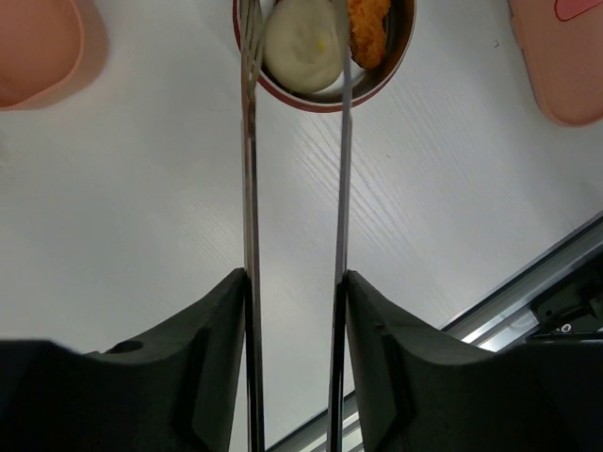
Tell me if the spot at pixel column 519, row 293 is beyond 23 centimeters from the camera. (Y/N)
Y

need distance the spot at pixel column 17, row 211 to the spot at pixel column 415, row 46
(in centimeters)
approx. 34.2 centimeters

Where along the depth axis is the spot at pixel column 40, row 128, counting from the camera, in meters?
approx. 0.276 meters

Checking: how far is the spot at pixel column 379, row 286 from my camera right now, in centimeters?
approx. 34.3 centimeters

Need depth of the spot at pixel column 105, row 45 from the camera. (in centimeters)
approx. 25.7 centimeters

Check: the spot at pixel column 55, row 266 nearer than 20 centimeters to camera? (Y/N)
N

